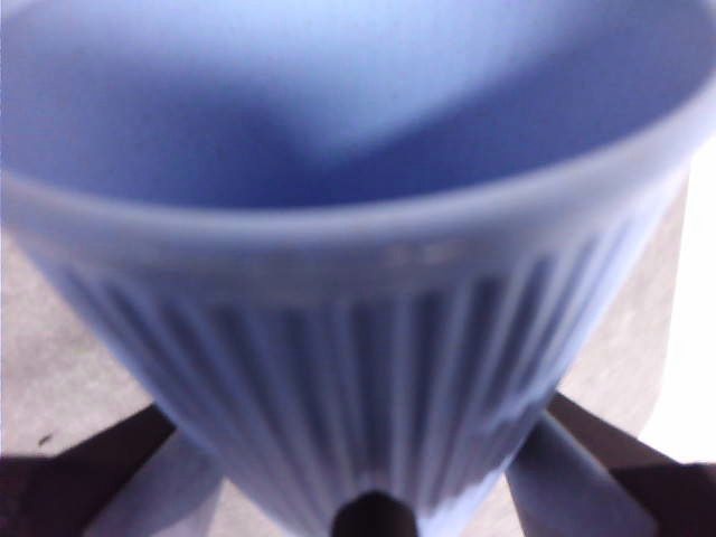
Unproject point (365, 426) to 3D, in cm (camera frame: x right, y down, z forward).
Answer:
(0.0, 2.2, 7.0)

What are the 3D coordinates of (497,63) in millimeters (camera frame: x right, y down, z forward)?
(32, -50, 123)

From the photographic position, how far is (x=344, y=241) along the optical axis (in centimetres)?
6.2

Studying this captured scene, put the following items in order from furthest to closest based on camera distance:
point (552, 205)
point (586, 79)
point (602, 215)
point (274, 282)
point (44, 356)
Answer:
point (44, 356), point (602, 215), point (586, 79), point (552, 205), point (274, 282)

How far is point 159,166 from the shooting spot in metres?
0.11

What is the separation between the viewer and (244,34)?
0.12 meters

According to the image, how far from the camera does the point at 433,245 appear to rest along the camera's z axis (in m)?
0.07

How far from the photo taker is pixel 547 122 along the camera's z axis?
12.4cm

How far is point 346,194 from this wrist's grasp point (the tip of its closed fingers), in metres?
0.05

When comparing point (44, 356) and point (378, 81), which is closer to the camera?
point (378, 81)

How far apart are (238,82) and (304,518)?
0.308ft

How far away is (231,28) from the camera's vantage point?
11.4 centimetres

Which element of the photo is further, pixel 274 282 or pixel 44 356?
pixel 44 356

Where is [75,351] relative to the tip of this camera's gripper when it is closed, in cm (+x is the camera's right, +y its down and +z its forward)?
(-10.5, 0.5, 5.0)

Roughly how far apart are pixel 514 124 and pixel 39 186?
0.10 m

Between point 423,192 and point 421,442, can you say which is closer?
point 421,442

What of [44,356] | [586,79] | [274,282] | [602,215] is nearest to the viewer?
[274,282]

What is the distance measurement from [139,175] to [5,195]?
0.03m

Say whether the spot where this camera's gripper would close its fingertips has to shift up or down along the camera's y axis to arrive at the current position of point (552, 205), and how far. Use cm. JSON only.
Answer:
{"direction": "up", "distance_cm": 3.8}

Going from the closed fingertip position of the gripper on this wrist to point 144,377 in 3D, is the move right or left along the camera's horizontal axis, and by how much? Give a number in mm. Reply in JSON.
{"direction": "left", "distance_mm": 32}

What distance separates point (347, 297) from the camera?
0.06 m

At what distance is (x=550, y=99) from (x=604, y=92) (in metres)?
0.01

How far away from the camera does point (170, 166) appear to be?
0.11 meters

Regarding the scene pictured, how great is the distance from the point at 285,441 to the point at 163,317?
0.02m

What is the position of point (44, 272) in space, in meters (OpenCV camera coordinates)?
(-0.099, 0.002, 0.156)

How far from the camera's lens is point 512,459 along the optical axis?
90 millimetres
